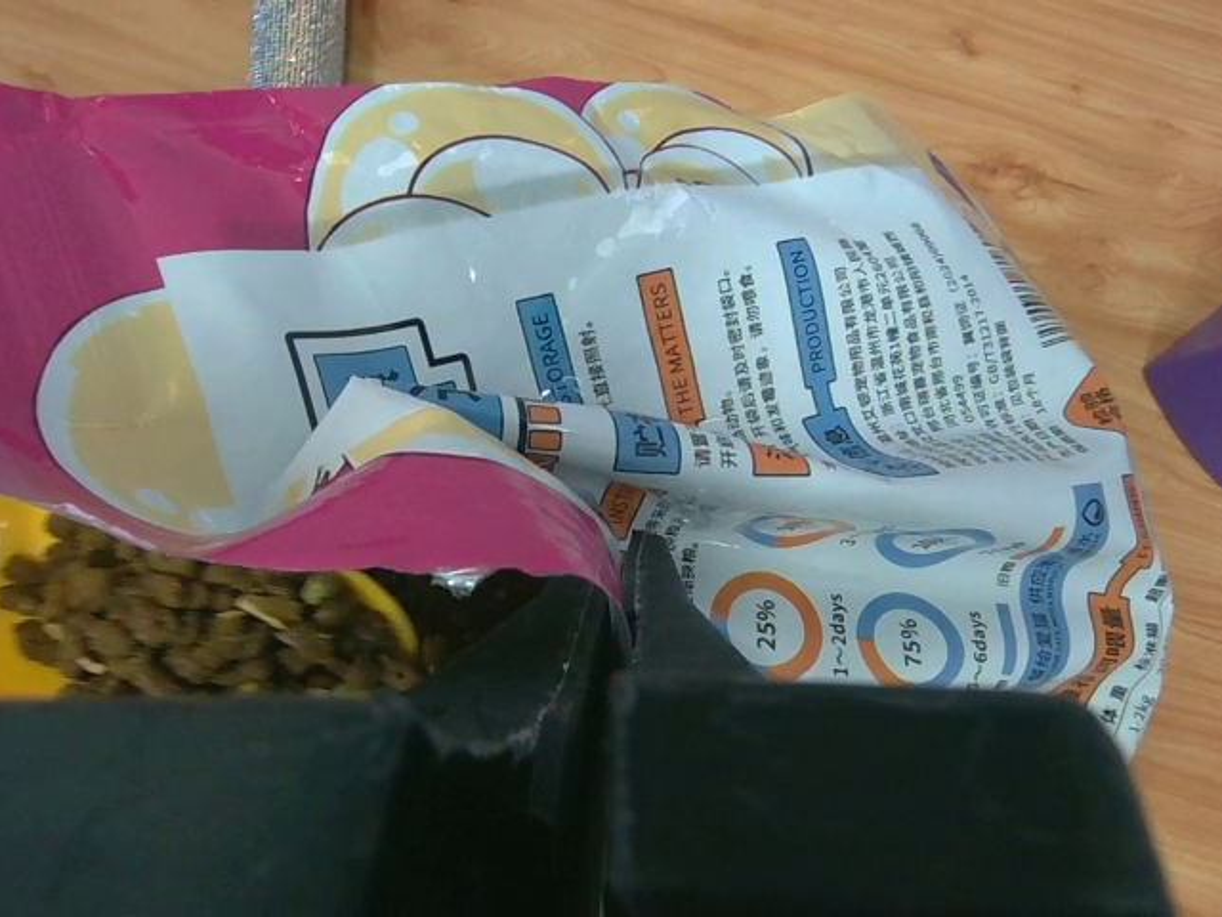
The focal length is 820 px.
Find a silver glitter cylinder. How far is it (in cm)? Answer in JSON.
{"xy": [281, 42], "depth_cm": 35.0}
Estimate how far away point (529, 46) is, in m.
0.391
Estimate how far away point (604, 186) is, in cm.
16.3
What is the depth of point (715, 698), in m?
0.034
